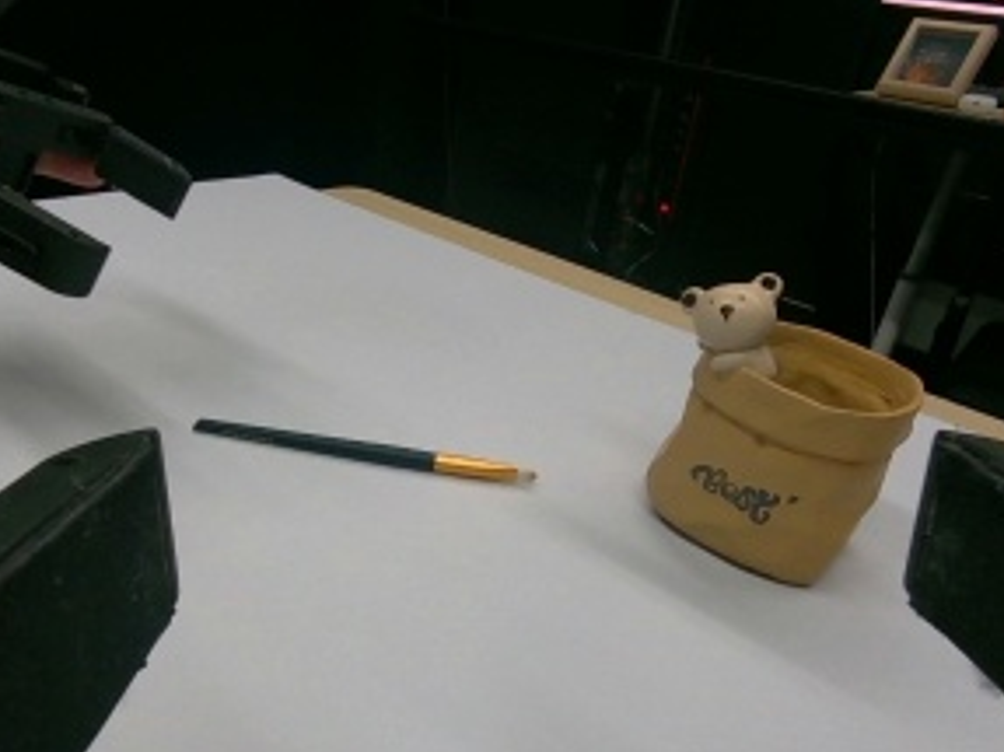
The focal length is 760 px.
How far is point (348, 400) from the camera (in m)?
0.37
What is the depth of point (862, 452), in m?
0.25
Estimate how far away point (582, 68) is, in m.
1.26
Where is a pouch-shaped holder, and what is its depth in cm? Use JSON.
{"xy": [785, 449], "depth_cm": 26.1}
